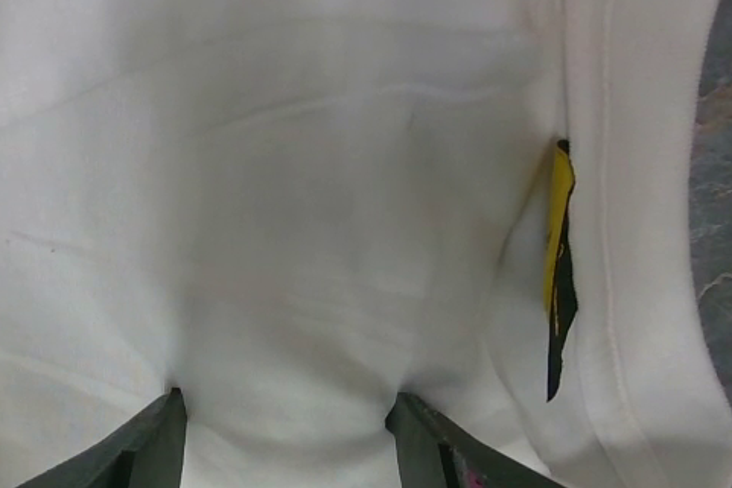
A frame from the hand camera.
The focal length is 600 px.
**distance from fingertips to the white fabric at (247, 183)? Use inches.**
2 inches

